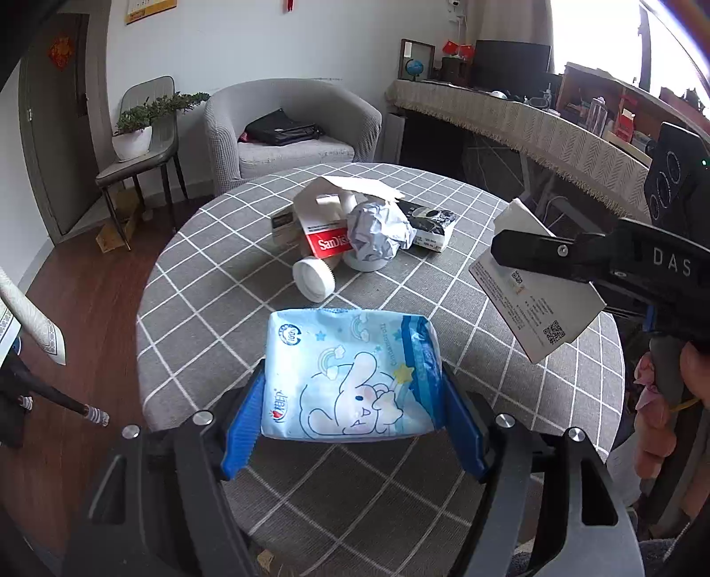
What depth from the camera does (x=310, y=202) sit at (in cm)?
17.1

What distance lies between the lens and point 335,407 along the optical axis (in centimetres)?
9.9

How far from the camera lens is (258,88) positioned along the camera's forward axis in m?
1.044

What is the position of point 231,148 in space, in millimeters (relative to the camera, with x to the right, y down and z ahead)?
(-428, -516, 800)

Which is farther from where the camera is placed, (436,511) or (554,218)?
(554,218)

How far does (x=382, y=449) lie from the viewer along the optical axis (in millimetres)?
121

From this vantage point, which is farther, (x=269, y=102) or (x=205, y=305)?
(x=269, y=102)

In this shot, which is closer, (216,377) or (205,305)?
(216,377)

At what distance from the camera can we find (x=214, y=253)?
0.719 ft

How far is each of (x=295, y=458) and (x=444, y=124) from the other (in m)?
1.731

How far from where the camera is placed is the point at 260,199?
294 millimetres

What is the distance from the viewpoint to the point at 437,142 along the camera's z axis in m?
1.408

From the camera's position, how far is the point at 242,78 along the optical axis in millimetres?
1042

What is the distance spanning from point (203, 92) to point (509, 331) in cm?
167.4

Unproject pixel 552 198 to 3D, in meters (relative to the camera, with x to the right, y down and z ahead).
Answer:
(0.853, -0.411, 0.882)

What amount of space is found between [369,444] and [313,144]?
3.811ft

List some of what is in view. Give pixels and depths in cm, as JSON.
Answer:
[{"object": "bunny-print pack", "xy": [351, 375], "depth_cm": 10.8}]

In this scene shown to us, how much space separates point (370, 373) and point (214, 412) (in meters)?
0.063
